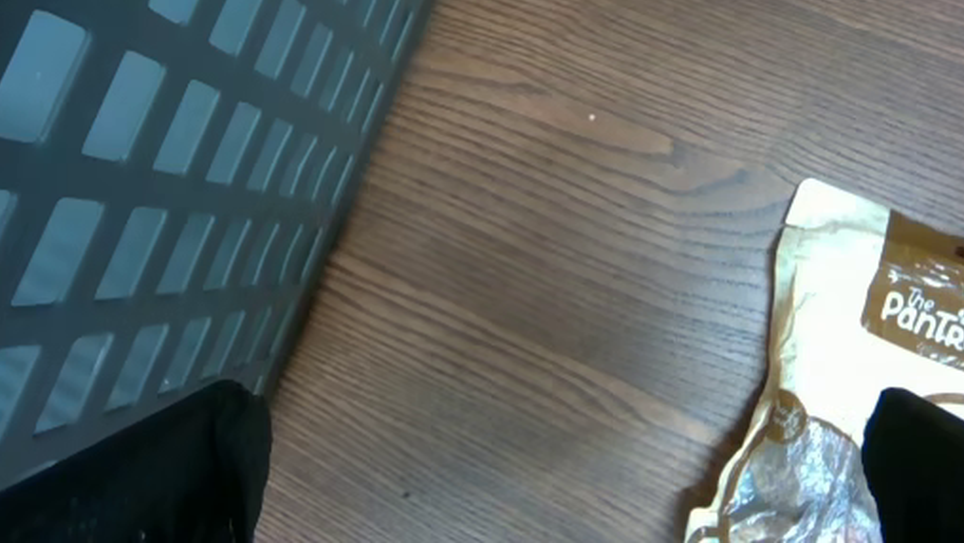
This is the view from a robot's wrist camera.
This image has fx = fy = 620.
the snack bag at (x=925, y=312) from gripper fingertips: 24.5cm
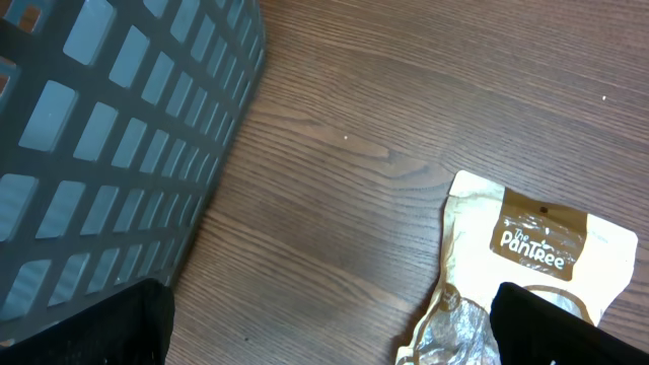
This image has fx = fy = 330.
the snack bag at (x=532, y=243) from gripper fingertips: 24.9cm
